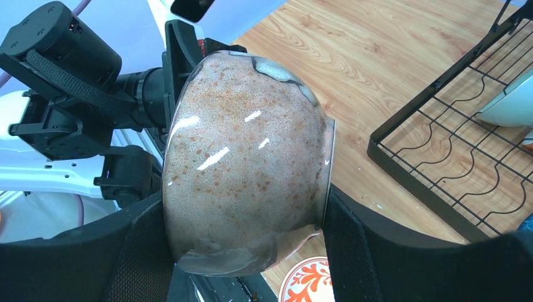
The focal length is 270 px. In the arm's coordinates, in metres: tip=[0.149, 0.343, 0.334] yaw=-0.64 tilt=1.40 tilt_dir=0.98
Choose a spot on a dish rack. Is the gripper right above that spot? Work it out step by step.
Dish rack: at (457, 158)
Going straight down, the gripper lands at: (253, 184)
Gap right in the image: about 0.245 m
Gap up in the image: about 0.148 m
Image right, in the arm's axes = (cos(yaw), sin(yaw)) = (cos(-0.64), sin(-0.64)) = (0.802, -0.597)
Image up, in the arm's axes = (-sin(yaw), cos(yaw)) = (0.597, 0.802)
Move = gap right * image right + gap up * image up = 0.245 * (0.802, -0.597) + 0.148 * (0.597, 0.802) = (0.285, -0.028) m
Target = tip + move = (0.149, 0.343) + (0.285, -0.028) = (0.434, 0.315) m
Distance to move = sqrt(0.285^2 + (-0.028)^2) = 0.286 m
Lined up (within 0.02 m)? 0.286 >= 0.02, so no
